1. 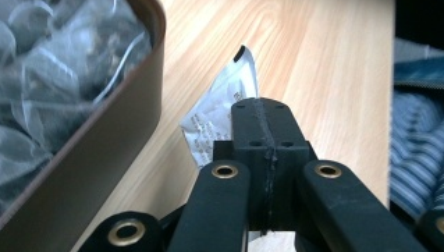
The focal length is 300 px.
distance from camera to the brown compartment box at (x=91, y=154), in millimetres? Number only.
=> 115
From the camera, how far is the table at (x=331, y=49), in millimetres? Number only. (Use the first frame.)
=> 260
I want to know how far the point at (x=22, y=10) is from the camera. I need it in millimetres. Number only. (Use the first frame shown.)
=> 145
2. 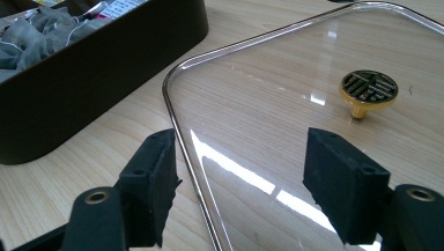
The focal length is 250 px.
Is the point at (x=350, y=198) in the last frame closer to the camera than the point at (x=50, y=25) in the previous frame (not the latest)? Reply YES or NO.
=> YES
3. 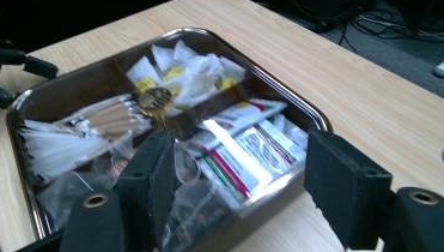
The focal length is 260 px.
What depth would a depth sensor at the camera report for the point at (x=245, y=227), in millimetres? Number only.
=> 212
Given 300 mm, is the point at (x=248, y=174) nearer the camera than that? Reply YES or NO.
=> YES
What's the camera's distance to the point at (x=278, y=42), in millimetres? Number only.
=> 439
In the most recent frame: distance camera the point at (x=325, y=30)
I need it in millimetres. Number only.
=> 1643
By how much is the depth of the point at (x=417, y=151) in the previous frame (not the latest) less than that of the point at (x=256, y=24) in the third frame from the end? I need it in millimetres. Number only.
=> 102
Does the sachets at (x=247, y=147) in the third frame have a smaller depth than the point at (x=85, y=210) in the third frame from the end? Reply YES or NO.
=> NO
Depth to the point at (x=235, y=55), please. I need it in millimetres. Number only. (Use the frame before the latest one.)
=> 251
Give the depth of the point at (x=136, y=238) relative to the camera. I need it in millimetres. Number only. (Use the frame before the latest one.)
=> 70
